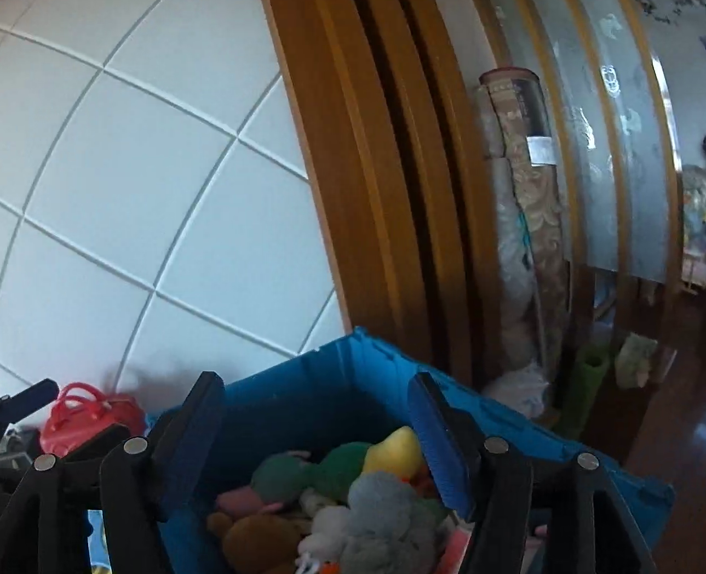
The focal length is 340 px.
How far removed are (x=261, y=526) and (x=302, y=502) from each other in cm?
11.8

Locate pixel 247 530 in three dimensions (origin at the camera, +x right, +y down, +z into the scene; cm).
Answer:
(-12.7, 31.9, 34.0)

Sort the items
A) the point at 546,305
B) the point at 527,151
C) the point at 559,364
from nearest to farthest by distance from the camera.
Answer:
the point at 527,151 → the point at 546,305 → the point at 559,364

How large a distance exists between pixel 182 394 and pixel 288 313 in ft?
1.17

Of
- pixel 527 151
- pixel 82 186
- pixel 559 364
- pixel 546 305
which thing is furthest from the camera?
pixel 559 364

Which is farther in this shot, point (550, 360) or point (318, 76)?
point (550, 360)

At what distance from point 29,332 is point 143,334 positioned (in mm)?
339

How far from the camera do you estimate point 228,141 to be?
69.7 cm

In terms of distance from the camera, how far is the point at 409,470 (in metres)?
0.40

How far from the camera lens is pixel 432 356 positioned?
906 millimetres

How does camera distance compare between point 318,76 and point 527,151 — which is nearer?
point 318,76

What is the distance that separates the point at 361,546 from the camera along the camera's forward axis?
0.860 feet

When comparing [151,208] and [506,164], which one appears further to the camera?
[506,164]

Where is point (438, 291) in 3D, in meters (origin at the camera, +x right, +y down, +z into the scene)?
(0.222, 0.011, 0.853)

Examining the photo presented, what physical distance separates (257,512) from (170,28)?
3.436 ft

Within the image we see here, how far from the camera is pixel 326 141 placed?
0.69m

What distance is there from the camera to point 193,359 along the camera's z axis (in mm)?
762

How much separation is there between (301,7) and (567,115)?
0.93 m

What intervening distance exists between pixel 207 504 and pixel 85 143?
795mm

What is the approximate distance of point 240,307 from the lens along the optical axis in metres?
0.79

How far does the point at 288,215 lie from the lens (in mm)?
796

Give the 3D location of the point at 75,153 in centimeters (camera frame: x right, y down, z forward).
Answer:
(-63.1, -31.6, 53.8)

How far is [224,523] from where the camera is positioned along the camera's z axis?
1.141 ft
